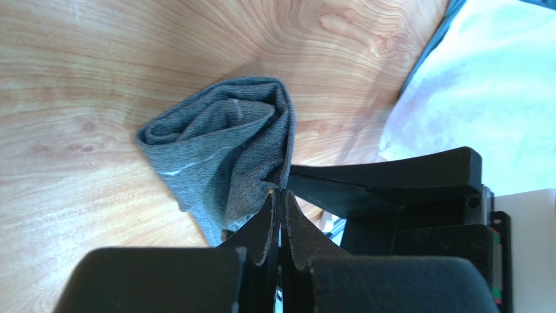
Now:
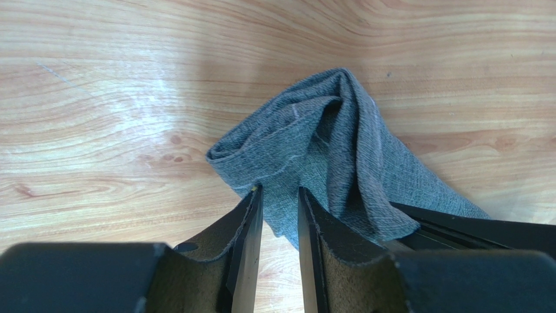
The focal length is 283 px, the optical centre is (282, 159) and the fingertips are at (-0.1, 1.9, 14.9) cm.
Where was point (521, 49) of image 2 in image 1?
[352, 72]
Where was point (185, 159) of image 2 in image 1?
[96, 148]
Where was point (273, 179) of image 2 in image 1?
[202, 164]
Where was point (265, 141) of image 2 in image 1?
[215, 135]
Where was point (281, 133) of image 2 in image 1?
[233, 131]
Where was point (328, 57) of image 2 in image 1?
[247, 58]
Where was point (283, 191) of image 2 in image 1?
[205, 175]
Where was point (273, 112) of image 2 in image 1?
[212, 102]
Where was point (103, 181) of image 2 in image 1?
out of view
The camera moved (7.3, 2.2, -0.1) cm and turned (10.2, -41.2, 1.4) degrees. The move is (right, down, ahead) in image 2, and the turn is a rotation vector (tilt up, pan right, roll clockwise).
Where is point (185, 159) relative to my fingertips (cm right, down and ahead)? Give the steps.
Match in image 1: (96, 148)
Lens distortion: small
Corrected for the turn = (96, 148) rotated by (-10.2, 41.2, -1.4) degrees = (322, 200)
Parallax in x = 322 - 185 = 137 px
Pixels from centre = 322 - 282 = 40 px
Depth = (focal length * move right - pixels from centre * move ahead) / parallax = (283 * 7.3 - 40 * (-0.1)) / 137 = (2065.9 - (-4)) / 137 = 2069.9 / 137 = 15.1 cm
Right of the camera = (x - centre x) * depth / focal length = (185 - 282) * 15.1 / 283 = -5.2 cm
Down from the camera = (y - centre y) * depth / focal length = (159 - 159) * 15.1 / 283 = 0.0 cm
From the fingertips = (right, down, depth) - fingertips = (-5.2, 0.0, 15.1) - (-0.1, 1.9, 14.9) = (-5.1, -1.9, 0.2) cm
Is that point where the fingertips would close? no
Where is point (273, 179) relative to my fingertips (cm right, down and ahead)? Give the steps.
Match in image 1: (202, 164)
Lens distortion: small
Corrected for the turn = (202, 164) rotated by (-10.2, 41.2, -1.4) degrees = (419, 219)
Parallax in x = 419 - 273 = 146 px
Pixels from centre = 419 - 282 = 137 px
Depth = (focal length * move right - pixels from centre * move ahead) / parallax = (283 * 7.3 - 137 * (-0.1)) / 146 = (2065.9 - (-13.7)) / 146 = 2079.6 / 146 = 14.2 cm
Right of the camera = (x - centre x) * depth / focal length = (273 - 282) * 14.2 / 283 = -0.5 cm
Down from the camera = (y - centre y) * depth / focal length = (179 - 159) * 14.2 / 283 = 1.0 cm
From the fingertips = (right, down, depth) - fingertips = (-0.5, 1.0, 14.2) - (-0.1, 1.9, 14.9) = (-0.4, -0.9, -0.7) cm
Is that point where the fingertips would close? maybe
